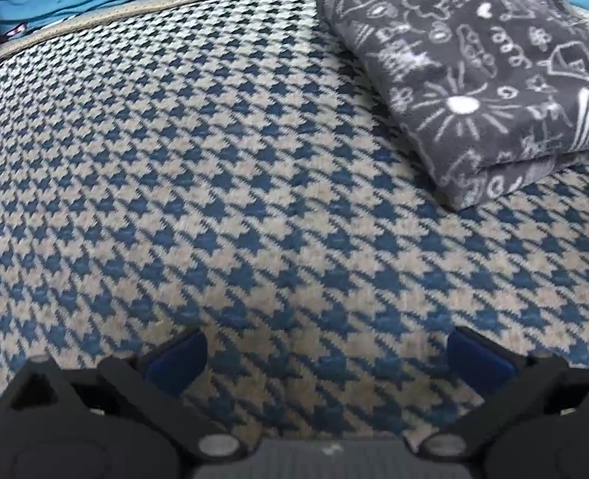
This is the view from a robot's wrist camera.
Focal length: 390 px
[request] Tell me if the spot at (483, 52) is nearer to the camera than 12 in. True or false?
[reply] True.
[request] distance from camera to the spot at (588, 192)?
[reply] 7.8 in.
[request] In this image, is the spot at (300, 164) over 20 in away from the camera? True or false?
[reply] False.
[request] More than 6 in between the camera and the spot at (97, 214)? True or false?
[reply] True.
[request] So how far away from us is the grey patterned garment located at (504, 76) in this picture?
[reply] 7.4 in.
[request] Calculate the distance from the grey patterned garment located at (504, 76) to the spot at (567, 33).
[reply] 2.6 in.
[request] I'd like to know the distance between the spot at (300, 164) and the spot at (97, 214).
[reply] 5.1 in.
[request] Tell me how far into the scene the spot at (552, 121) sits, measured from the camera.
[reply] 6.1 in.
